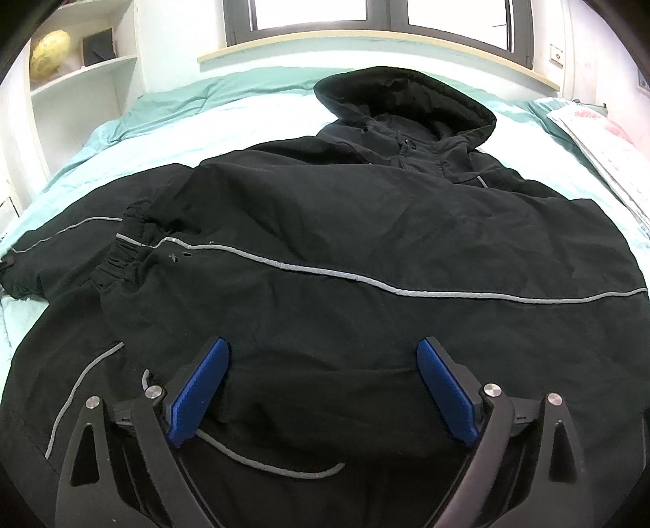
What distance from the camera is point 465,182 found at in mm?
190

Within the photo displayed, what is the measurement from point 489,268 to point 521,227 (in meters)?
0.053

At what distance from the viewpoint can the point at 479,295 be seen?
0.106 m

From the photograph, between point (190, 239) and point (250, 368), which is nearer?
point (250, 368)

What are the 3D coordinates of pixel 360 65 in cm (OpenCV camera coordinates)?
(11.0, -63.5, 57.6)

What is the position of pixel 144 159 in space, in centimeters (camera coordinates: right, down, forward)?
(-32.6, -20.4, 33.4)

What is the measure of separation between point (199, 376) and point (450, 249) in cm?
12.8

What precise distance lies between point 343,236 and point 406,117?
29.6cm

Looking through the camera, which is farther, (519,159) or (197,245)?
(519,159)

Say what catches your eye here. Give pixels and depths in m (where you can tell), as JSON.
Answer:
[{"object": "pink-and-white patterned cloth", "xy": [605, 146]}, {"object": "bed", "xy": [243, 109], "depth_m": 0.484}, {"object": "yellowish globe", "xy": [50, 55]}, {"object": "window", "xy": [377, 16]}]

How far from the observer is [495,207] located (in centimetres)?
13.9

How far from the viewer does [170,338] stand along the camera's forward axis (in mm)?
95

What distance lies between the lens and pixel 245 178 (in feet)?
0.454

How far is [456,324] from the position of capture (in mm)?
98

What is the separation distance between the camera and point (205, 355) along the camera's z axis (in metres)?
0.081

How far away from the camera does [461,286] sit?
110mm

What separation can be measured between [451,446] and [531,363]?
55 mm

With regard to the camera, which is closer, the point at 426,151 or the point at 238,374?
the point at 238,374
